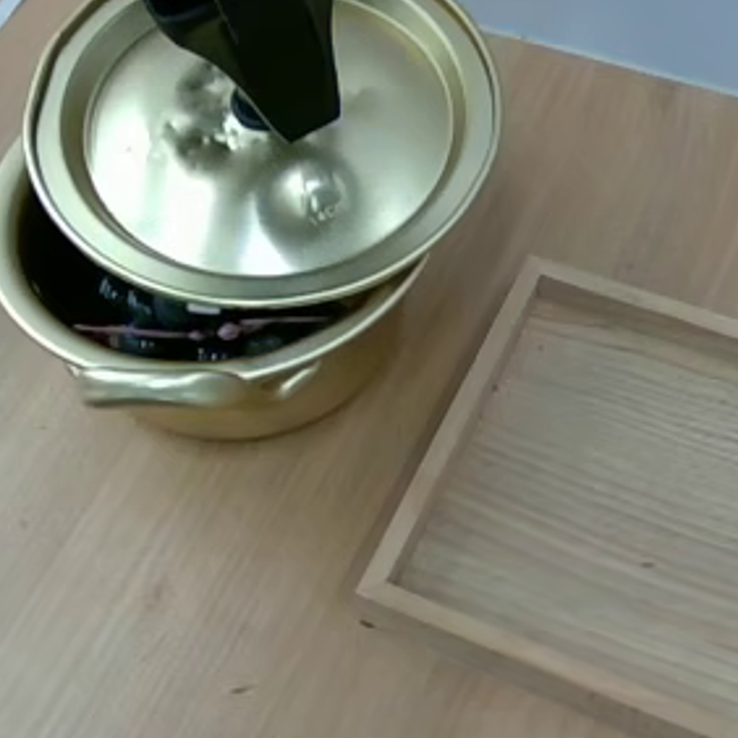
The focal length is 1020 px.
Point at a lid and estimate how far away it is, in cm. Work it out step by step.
Position in the image: (179, 197)
Opposite edges: (30, 161), (498, 105)
Apparent size = sqrt((498 - 30)**2 + (161 - 105)**2) = 471 px
Actual size ~ 16.0 cm
Depth = focal length * actual size / apparent size = 1020 * 16.0 / 471 = 34.6 cm
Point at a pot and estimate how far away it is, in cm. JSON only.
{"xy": [249, 399], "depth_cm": 33.3}
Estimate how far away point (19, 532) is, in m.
0.382
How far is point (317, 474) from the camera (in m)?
0.390
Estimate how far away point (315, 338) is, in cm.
33.1
